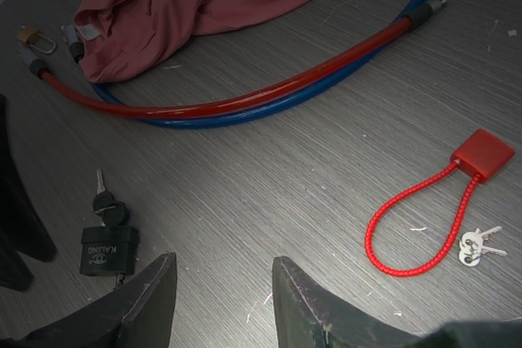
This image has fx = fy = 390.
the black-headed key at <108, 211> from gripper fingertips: 0.29 m
